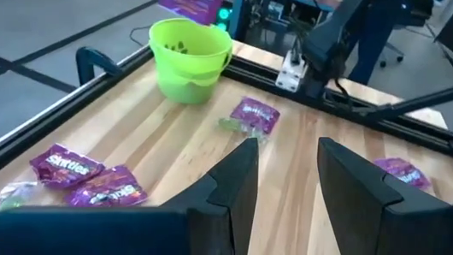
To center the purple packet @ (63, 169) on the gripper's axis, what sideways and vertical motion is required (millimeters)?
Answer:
left 278 mm / down 150 mm
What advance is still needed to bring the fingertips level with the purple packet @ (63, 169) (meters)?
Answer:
0.213 m
